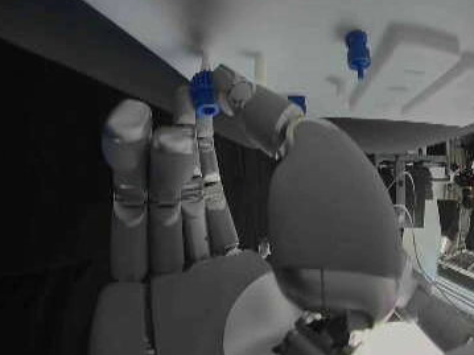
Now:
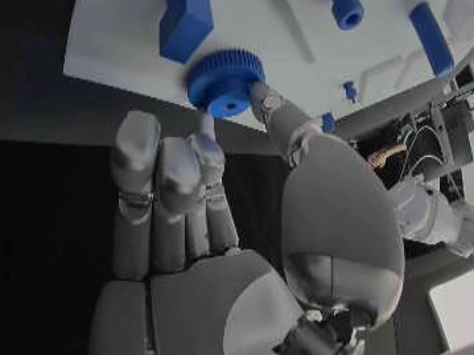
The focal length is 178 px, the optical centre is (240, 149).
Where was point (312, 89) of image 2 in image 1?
out of view
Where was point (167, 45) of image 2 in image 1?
moved
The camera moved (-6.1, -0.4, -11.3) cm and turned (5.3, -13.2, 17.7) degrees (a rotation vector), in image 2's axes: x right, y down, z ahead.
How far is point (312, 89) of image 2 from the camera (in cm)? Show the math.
In image 1: out of view, so can't triangulate
Depth: about 18.7 cm
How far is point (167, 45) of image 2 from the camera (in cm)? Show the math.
In image 1: it moved, so can't triangulate
Depth: about 5.9 cm
